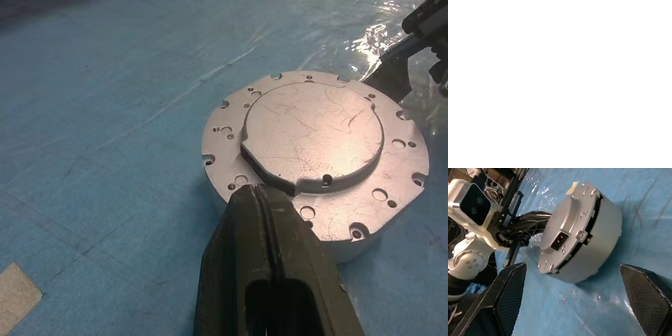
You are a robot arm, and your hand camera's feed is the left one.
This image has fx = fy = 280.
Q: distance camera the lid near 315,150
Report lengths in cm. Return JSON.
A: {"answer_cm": 10.9}
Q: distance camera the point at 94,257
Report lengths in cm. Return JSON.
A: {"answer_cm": 12.0}
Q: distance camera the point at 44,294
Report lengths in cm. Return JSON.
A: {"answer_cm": 11.1}
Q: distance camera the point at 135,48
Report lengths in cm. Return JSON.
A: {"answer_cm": 26.0}
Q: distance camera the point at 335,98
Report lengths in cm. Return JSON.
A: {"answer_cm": 12.9}
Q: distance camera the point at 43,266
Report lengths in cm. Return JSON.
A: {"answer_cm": 11.8}
